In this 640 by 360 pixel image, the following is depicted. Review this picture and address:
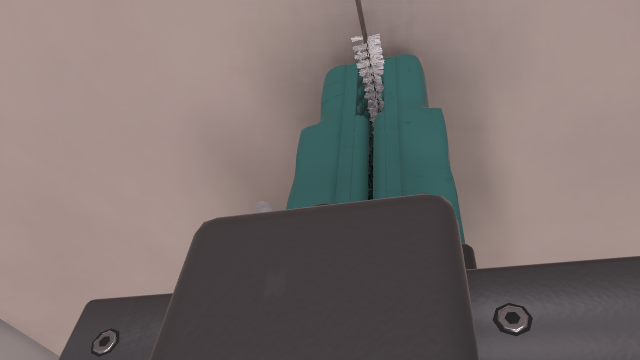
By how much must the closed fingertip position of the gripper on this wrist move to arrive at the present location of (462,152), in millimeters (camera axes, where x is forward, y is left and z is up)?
(25, -33, -15)

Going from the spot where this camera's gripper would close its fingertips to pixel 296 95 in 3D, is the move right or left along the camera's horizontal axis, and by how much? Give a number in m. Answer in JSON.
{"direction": "left", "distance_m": 0.026}

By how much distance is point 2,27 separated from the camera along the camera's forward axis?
0.533 ft

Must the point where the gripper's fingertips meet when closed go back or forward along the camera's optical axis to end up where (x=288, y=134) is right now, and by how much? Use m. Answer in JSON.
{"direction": "forward", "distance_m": 0.026}

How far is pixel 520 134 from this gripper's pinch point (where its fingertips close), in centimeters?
5.5

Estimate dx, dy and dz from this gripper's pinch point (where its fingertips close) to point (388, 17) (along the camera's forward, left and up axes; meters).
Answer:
(-0.006, -0.002, 0.023)

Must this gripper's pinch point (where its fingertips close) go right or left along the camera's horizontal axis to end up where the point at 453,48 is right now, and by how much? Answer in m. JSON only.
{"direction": "right", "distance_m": 0.023}

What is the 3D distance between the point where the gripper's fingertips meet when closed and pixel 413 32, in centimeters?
2.2

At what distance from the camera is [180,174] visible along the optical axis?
0.655ft

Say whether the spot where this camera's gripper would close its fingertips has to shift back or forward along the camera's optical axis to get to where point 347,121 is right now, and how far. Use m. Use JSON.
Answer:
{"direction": "back", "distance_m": 0.029}

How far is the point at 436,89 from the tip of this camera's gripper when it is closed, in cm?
2.2

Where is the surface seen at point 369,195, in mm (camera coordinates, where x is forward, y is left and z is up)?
(131, -13, -4)

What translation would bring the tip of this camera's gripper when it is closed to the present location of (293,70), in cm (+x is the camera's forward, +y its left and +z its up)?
(0.8, 2.7, 1.1)

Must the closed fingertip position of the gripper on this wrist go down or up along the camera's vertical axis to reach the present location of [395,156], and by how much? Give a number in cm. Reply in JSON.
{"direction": "down", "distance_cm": 2.0}

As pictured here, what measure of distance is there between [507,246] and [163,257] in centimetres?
15.6

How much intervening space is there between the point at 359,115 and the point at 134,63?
8.5 cm

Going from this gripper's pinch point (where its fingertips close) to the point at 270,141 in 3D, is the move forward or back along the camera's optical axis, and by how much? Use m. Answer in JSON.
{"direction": "forward", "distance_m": 0.029}

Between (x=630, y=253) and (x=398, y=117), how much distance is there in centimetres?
14.7

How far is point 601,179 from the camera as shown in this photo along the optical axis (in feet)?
0.600

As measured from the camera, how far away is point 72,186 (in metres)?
0.210
